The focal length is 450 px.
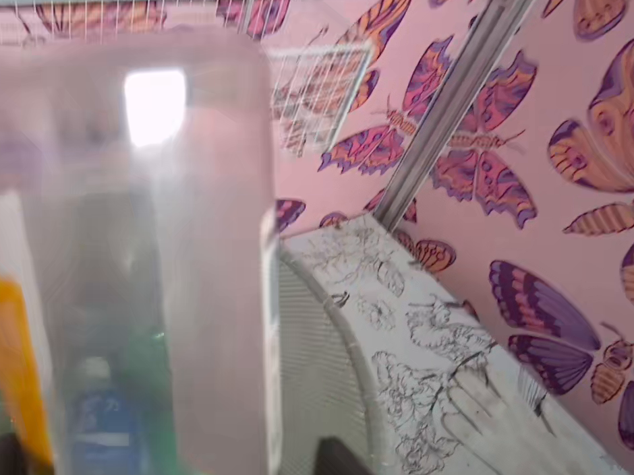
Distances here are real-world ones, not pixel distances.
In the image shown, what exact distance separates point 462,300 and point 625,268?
22.3 centimetres

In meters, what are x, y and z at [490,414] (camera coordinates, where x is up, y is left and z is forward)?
(-0.201, -0.196, 0.670)

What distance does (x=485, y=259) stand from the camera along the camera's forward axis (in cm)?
80.6

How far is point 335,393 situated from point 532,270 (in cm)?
54.3

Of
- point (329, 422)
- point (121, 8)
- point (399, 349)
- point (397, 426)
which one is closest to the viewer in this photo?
point (329, 422)

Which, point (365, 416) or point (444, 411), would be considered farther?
point (444, 411)

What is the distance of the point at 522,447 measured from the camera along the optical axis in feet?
2.146

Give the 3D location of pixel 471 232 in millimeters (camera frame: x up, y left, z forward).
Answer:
(12, -220, 809)

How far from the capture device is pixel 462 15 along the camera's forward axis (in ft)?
2.166

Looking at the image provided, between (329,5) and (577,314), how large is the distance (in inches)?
19.83

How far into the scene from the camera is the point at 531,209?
739 mm

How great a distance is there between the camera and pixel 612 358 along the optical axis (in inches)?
28.46

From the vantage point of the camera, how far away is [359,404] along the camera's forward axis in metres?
0.275

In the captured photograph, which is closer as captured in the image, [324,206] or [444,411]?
[444,411]

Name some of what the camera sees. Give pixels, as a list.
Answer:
- orange label [8,347]

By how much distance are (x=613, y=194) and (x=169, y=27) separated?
1.822ft

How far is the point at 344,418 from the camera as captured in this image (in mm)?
279

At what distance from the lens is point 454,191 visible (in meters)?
0.812
